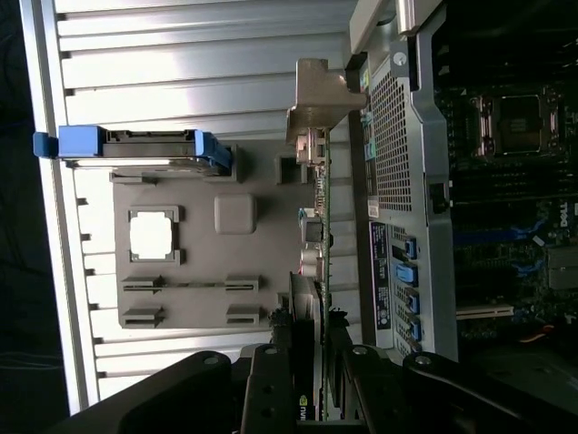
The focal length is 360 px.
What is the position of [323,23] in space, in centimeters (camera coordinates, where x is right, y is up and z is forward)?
(3.7, 21.0, 38.8)

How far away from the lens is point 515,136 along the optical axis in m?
0.377

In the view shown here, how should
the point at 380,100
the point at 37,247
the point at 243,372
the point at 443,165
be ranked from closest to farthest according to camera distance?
the point at 243,372, the point at 443,165, the point at 380,100, the point at 37,247

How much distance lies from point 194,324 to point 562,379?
14.25 inches

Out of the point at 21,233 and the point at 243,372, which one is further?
the point at 21,233

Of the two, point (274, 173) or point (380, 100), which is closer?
point (380, 100)

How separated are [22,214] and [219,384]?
1.465 meters

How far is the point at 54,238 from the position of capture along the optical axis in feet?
1.296

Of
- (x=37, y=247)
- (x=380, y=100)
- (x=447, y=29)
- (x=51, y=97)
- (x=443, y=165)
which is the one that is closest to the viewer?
(x=443, y=165)

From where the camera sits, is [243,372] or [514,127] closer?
[243,372]

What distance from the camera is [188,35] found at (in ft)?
1.275

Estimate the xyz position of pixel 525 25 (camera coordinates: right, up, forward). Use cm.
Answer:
(23.5, 19.1, 35.4)

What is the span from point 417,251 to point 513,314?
216mm

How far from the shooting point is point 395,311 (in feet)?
1.257

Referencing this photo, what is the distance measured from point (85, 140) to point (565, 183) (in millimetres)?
458

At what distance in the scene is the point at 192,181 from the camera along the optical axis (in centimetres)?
39.1

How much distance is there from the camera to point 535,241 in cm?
38.8

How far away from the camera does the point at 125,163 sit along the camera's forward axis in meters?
0.244

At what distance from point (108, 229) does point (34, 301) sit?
113.3 centimetres

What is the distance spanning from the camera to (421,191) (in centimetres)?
23.9

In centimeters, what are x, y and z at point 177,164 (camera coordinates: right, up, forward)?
(-7.7, 3.7, 24.9)

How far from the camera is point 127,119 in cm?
39.3

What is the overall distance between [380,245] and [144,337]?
286 millimetres
